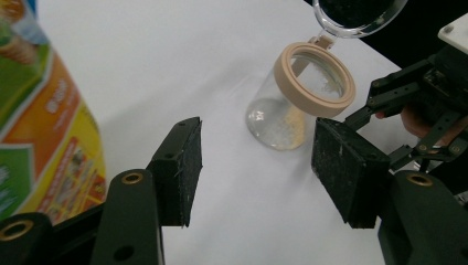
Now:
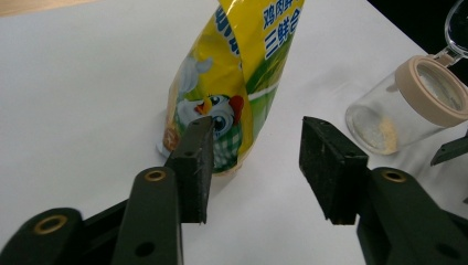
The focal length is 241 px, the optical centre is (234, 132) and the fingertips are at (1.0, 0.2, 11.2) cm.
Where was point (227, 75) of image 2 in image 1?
out of view
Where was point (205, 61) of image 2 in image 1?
out of view
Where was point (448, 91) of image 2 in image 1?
[334, 74]
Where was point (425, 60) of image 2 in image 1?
[302, 47]
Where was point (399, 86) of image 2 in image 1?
[277, 81]
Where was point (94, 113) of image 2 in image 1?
out of view
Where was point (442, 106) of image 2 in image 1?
[317, 100]
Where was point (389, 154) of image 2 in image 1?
[295, 147]
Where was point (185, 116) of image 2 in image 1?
out of view
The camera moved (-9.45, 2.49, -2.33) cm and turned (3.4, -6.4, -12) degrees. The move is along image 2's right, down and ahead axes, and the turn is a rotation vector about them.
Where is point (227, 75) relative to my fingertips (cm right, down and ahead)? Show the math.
In image 1: out of view, so can't triangulate
Estimated depth ~ 13.3 cm
Right of the camera = (x - centre x) * depth / focal length = (227 - 234) * 13.3 / 241 = -0.4 cm
Down from the camera = (y - centre y) * depth / focal length = (75 - 132) * 13.3 / 241 = -3.1 cm
Offset = (right, down, depth) - fingertips = (-0.4, -3.1, 13.3) - (1.0, 0.2, 11.2) = (-1.4, -3.3, 2.1) cm
Between the fingers? no
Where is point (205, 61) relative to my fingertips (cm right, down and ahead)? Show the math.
In image 1: out of view, so can't triangulate
Estimated depth ~ 13.4 cm
Right of the camera = (x - centre x) * depth / focal length = (205 - 234) * 13.4 / 241 = -1.6 cm
Down from the camera = (y - centre y) * depth / focal length = (61 - 132) * 13.4 / 241 = -3.9 cm
Offset = (right, down, depth) - fingertips = (-1.6, -3.9, 13.4) - (1.0, 0.2, 11.2) = (-2.6, -4.1, 2.2) cm
Between the fingers? no
